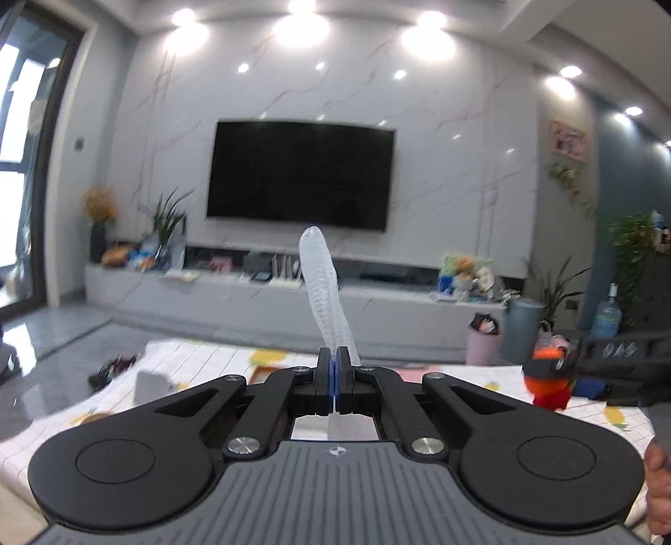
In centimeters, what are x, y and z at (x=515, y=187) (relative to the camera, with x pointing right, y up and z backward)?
(131.7, 68.2, -196.4)

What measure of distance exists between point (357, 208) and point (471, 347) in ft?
3.515

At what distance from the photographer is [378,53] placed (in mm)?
1778

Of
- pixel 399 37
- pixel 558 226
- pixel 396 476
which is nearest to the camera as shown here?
pixel 396 476

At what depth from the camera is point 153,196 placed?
196.6 cm

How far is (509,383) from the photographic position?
0.662 metres

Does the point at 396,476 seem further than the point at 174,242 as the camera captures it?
No

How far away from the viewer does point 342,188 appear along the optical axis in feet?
6.191

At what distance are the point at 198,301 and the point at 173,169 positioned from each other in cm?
96.5

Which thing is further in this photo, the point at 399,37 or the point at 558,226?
the point at 558,226

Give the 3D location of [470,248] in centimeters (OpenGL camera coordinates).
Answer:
(94.5, 22.0, -205.7)

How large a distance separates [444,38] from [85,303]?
3417 millimetres

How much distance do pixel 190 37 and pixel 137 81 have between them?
0.552 metres

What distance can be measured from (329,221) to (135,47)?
2352 mm

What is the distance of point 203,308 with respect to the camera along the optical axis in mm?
1873

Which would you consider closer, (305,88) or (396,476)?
(396,476)

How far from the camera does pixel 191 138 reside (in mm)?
1888

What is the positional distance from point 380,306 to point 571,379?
1.705 m

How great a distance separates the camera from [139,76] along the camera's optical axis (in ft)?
5.802

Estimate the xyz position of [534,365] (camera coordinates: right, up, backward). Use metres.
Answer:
(0.147, -0.063, -0.193)

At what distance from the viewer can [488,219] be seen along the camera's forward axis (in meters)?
2.014

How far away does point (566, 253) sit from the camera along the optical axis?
6.751 feet

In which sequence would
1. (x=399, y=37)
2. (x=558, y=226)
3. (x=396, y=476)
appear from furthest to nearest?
1. (x=558, y=226)
2. (x=399, y=37)
3. (x=396, y=476)
